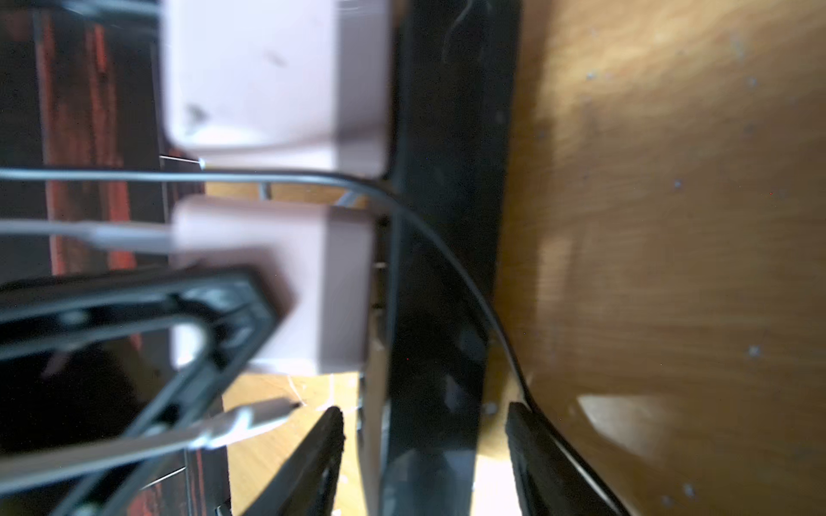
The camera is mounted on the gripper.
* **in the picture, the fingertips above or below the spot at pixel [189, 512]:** above
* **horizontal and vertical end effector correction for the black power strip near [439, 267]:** 0 centimetres right; 4 centimetres up
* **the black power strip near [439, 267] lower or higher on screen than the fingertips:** higher
